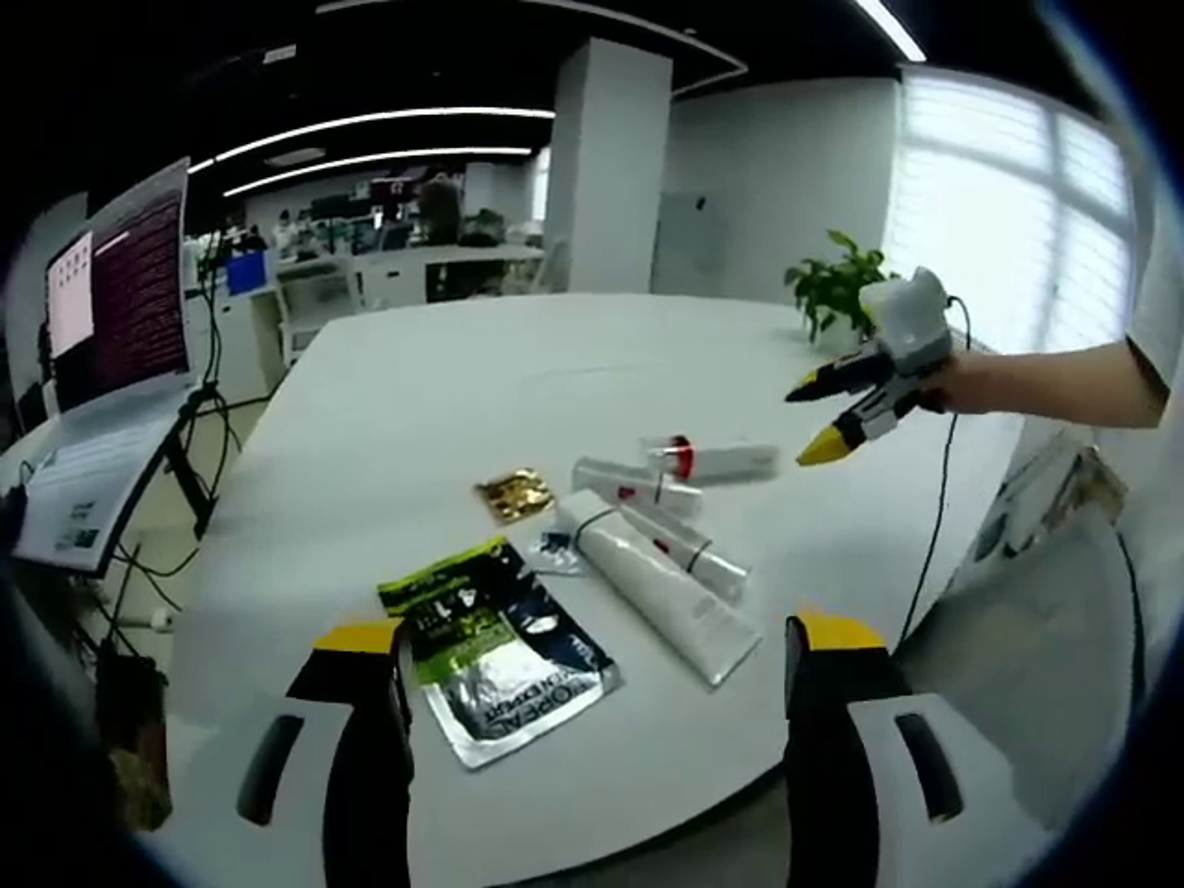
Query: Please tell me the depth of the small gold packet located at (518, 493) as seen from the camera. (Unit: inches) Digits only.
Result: 15
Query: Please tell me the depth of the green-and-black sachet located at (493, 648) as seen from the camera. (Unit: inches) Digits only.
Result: 9
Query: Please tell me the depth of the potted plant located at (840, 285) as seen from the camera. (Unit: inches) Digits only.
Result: 33
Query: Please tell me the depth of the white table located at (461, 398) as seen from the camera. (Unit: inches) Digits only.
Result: 21
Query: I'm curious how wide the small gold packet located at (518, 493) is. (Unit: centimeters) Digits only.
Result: 6
